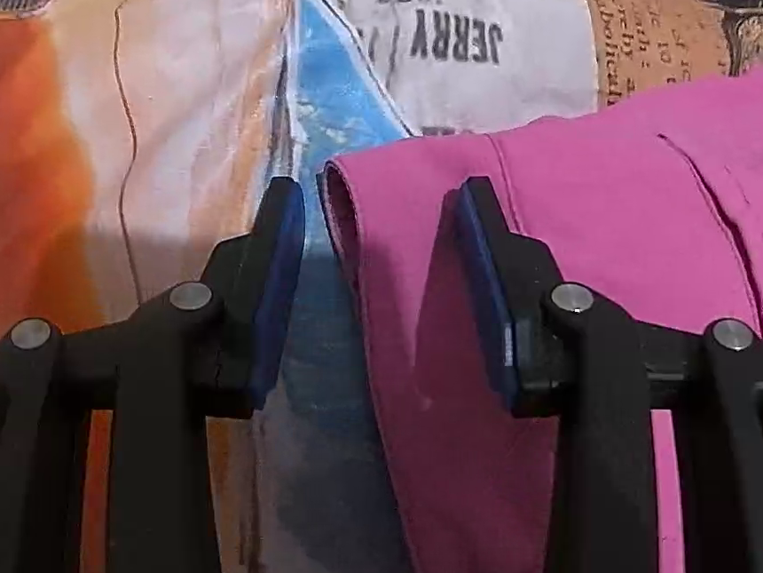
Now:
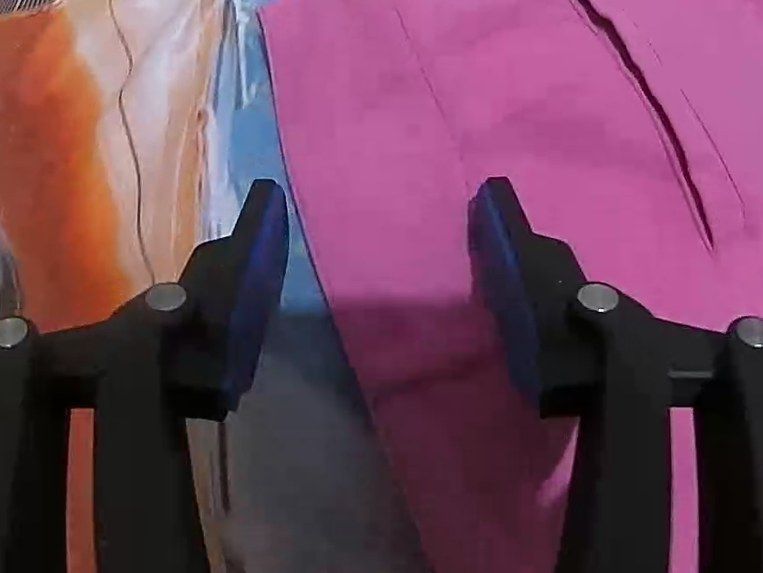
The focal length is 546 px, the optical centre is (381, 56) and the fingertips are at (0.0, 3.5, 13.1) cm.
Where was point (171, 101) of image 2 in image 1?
[193, 225]
